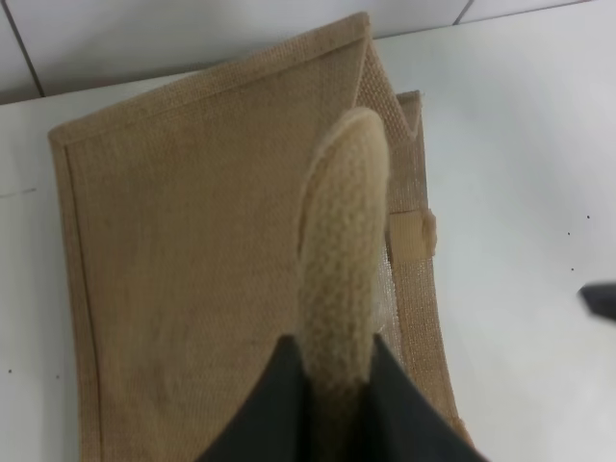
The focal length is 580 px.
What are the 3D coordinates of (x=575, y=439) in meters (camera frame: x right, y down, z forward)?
(0.236, 0.189, 0.524)

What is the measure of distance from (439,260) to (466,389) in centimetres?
11.5

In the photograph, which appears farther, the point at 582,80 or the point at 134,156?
the point at 582,80

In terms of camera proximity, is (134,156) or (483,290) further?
(483,290)

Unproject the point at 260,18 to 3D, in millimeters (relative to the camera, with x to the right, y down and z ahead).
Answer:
(-43, -179, 509)

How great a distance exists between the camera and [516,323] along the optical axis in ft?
1.771

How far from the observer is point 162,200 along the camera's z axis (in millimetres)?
439

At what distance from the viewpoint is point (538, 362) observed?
53.5 cm

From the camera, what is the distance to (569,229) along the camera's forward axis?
0.577m

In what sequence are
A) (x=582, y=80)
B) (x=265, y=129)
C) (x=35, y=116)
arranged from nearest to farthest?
(x=265, y=129)
(x=35, y=116)
(x=582, y=80)

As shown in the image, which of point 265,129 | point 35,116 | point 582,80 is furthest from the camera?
point 582,80

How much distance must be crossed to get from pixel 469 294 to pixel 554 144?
0.613 feet

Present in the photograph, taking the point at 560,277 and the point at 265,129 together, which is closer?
the point at 265,129

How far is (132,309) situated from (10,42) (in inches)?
8.88

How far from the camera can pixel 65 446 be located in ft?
1.452

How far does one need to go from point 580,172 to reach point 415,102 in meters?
0.189

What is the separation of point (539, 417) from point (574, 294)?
0.121 m

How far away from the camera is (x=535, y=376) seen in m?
0.531

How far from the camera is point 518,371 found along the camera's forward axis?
1.734ft

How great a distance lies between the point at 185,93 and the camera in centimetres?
43.8

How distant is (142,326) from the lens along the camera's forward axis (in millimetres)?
433

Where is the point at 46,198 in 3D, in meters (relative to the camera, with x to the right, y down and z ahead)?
(-0.214, -0.022, 0.481)

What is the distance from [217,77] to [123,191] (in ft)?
0.371
